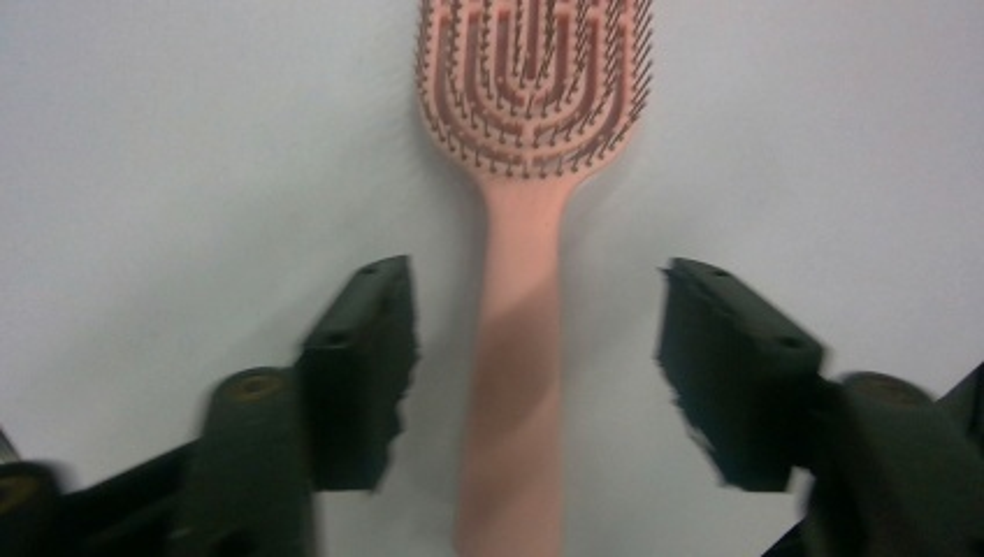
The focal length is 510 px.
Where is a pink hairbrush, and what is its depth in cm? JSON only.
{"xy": [530, 63], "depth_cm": 15.6}
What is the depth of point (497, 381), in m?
0.142
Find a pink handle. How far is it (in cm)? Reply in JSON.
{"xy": [511, 507], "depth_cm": 13.9}
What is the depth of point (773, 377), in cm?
7.0
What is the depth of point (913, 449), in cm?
5.5
